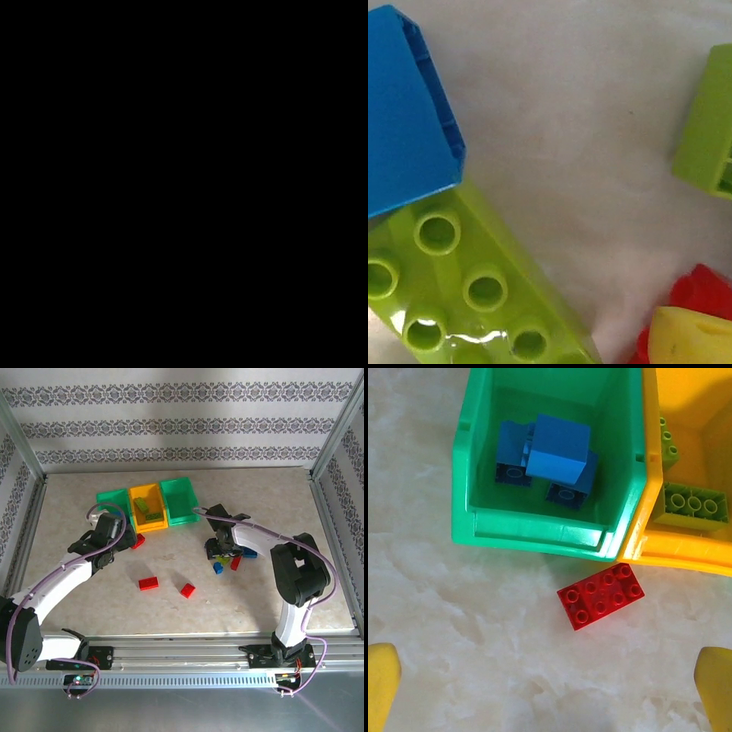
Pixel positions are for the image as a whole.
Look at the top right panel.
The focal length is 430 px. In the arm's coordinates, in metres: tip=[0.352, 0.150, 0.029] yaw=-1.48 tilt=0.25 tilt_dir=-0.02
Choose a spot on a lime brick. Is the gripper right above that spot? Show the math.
Lime brick: pixel (470, 310)
Going straight down, the gripper lands at: (506, 329)
Offset right in the picture ≈ -0.008 m
Offset up in the picture ≈ 0.004 m
Picture right, in the arm's axes = (cos(yaw), sin(yaw)) = (cos(-1.48), sin(-1.48)) = (0.091, -0.996)
Picture up, in the arm's axes = (-sin(yaw), cos(yaw)) = (0.996, 0.091)
Move = offset right × picture right + offset up × picture up = -0.008 × (0.091, -0.996) + 0.004 × (0.996, 0.091) = (0.003, 0.008) m
Goal = tip + move = (0.352, 0.150) + (0.003, 0.008) = (0.355, 0.158) m
Length of the move = √(0.003² + 0.008²) = 0.009 m
Lined up (within 0.02 m)? 0.009 < 0.02, so yes
